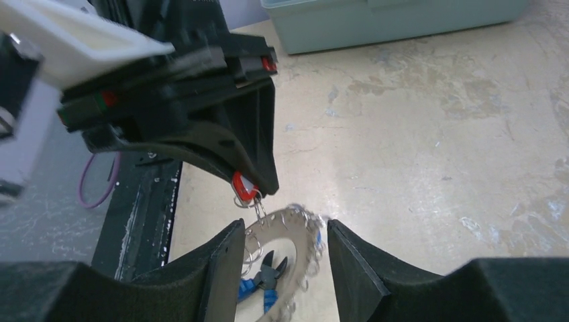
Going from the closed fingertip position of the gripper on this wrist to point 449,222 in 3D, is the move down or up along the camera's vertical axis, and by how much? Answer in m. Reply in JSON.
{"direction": "down", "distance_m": 0.039}

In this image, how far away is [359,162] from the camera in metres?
0.40

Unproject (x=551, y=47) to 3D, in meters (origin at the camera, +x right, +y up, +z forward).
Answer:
(0.394, 0.176, 0.433)

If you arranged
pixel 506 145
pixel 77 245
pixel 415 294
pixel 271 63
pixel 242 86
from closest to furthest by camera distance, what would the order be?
pixel 415 294 → pixel 242 86 → pixel 271 63 → pixel 506 145 → pixel 77 245

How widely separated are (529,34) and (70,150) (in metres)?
0.82

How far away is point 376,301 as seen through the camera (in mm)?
65

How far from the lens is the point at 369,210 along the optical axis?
1.177 feet

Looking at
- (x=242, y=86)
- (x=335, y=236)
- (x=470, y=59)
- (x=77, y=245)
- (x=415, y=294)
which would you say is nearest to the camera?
(x=415, y=294)

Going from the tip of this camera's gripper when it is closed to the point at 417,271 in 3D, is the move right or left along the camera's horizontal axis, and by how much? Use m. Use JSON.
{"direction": "right", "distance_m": 0.037}

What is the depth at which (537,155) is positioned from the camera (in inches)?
13.72

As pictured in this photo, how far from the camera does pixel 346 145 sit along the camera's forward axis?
0.42m

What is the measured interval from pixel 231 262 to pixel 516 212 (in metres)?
0.34

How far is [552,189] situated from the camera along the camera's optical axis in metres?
0.32

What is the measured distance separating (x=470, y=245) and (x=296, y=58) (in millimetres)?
420

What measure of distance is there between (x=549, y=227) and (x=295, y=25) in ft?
1.46

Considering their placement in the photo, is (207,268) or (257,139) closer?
(207,268)

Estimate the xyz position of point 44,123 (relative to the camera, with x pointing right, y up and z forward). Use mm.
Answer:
(-67, 11, 78)

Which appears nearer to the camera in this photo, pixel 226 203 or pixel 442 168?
pixel 442 168

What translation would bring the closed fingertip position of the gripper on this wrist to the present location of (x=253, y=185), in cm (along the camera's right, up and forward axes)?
(-2.2, 1.3, 4.4)

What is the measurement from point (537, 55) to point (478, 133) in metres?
0.18

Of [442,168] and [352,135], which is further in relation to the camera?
[352,135]

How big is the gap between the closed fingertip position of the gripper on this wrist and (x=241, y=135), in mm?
55

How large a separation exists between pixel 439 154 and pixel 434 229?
0.344 ft

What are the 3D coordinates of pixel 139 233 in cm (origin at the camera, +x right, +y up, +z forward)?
(-21.4, -9.7, 41.2)

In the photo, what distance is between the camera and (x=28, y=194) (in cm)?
50.4

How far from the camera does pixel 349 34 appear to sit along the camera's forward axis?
50.5 centimetres

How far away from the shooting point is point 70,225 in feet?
1.46
